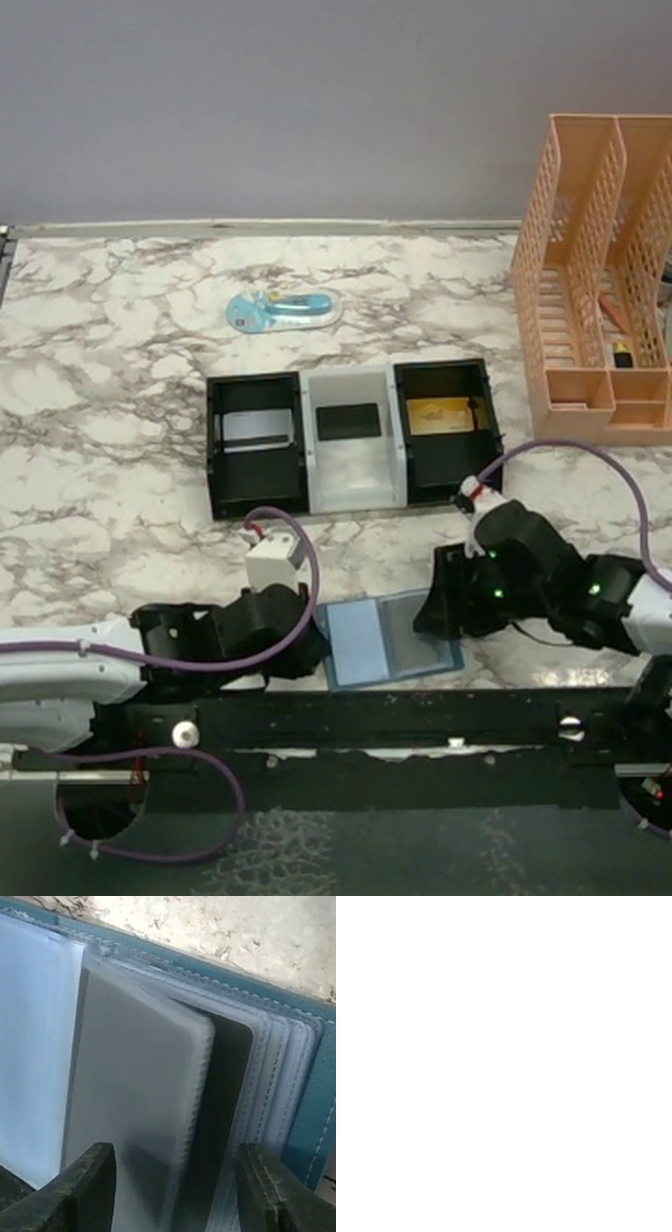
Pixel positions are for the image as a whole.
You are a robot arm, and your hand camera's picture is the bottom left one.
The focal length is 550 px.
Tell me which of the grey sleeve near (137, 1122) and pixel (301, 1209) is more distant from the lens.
The grey sleeve near (137, 1122).
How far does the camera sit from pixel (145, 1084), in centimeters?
Around 15.9 cm.
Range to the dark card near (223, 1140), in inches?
Around 6.0 in.
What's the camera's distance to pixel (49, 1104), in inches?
Around 7.5 in.
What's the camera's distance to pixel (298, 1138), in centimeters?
Around 14.5 cm.
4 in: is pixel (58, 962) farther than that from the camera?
Yes.
